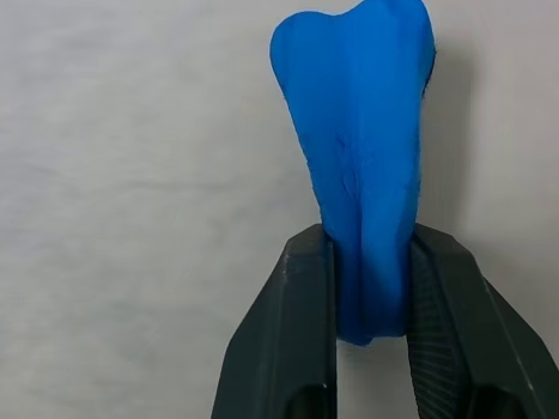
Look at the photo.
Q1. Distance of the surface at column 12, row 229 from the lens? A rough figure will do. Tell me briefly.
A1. Estimated at 5 inches.

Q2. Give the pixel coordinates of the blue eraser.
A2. column 358, row 177

